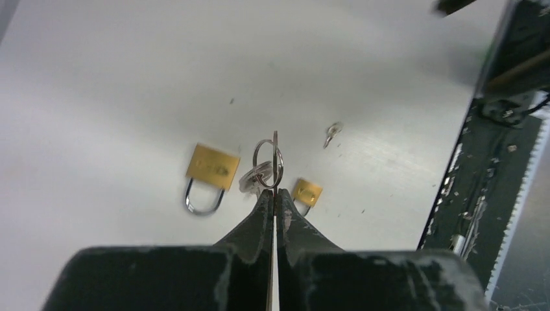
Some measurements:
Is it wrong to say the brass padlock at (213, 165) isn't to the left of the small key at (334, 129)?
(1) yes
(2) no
(1)
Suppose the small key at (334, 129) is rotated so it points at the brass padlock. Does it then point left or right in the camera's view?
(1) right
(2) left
(2)
